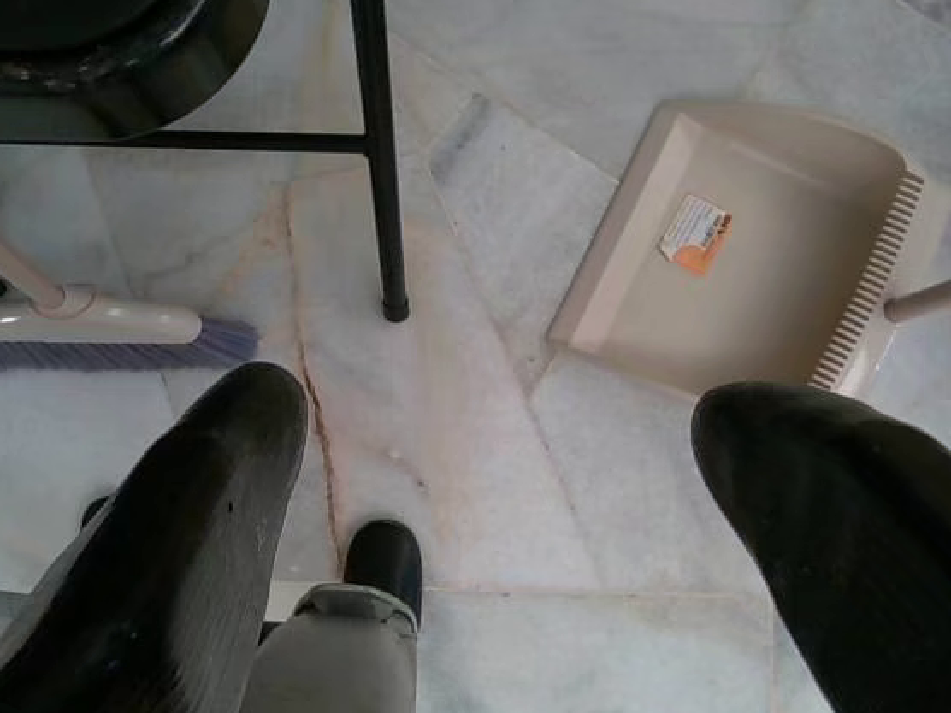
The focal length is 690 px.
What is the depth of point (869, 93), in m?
0.648
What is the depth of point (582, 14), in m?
0.673
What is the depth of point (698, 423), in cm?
10.2
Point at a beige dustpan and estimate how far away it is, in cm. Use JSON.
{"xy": [746, 253], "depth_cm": 62.5}
